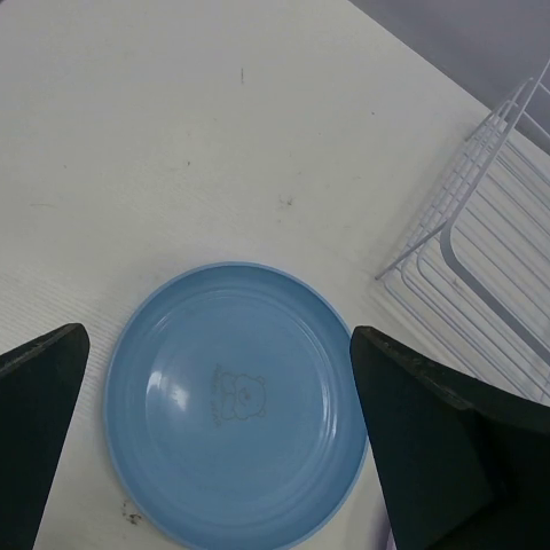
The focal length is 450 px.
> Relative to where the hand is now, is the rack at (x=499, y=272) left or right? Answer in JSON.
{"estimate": "right"}
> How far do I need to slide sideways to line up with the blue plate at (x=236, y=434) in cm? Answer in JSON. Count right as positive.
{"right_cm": 0.6}
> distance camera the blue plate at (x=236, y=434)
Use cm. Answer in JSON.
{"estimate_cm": 31.9}
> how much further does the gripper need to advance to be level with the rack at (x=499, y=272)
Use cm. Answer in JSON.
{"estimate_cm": 22.4}
